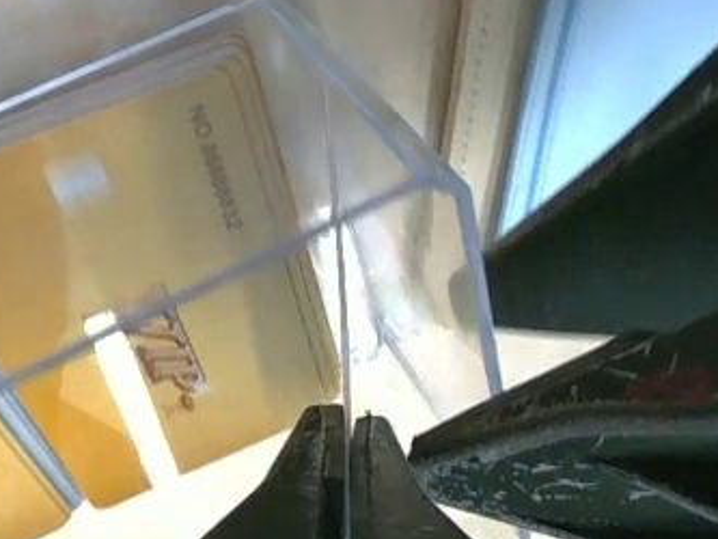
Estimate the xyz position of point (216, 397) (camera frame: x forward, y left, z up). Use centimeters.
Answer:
(19.3, 3.0, -2.7)

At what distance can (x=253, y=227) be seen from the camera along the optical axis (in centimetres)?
17.3

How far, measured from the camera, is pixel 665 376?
0.099 meters

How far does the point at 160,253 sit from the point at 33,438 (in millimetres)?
47

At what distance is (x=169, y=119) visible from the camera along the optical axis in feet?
0.513

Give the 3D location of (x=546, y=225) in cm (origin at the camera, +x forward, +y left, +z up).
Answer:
(13.7, -2.7, 0.6)

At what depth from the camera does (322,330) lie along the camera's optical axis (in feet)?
0.628

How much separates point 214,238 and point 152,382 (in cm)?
3.4

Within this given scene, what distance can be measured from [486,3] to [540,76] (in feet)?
0.056

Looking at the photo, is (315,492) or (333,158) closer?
(315,492)

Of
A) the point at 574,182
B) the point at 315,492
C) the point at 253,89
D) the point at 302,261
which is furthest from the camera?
the point at 302,261

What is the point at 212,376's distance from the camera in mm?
189

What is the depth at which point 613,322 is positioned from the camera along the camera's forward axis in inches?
5.77

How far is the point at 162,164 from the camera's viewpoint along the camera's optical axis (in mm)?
160

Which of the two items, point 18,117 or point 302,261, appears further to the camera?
point 302,261

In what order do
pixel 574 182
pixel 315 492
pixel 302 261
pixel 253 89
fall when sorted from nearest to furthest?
pixel 315 492 → pixel 574 182 → pixel 253 89 → pixel 302 261

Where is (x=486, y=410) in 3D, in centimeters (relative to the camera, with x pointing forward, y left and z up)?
(12.8, -1.7, -1.9)

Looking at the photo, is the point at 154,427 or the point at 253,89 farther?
the point at 154,427

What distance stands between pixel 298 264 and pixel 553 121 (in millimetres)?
57

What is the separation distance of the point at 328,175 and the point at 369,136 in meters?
0.019

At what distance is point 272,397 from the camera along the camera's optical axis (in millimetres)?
199

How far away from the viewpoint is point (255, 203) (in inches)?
6.71

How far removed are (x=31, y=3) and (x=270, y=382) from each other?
89 mm
